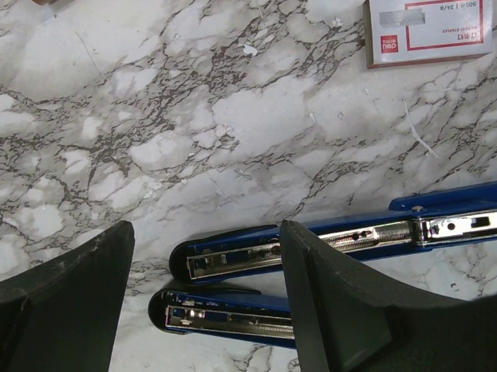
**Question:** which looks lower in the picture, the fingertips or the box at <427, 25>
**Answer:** the fingertips

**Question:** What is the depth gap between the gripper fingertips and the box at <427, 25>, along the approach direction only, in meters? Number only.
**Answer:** 0.115

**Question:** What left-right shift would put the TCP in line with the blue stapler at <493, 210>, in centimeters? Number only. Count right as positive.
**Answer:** 15.5

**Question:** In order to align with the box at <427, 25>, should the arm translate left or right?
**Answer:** right

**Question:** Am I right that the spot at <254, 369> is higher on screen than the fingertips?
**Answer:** no

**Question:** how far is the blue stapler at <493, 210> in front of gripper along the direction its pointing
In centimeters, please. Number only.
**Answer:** 2.7

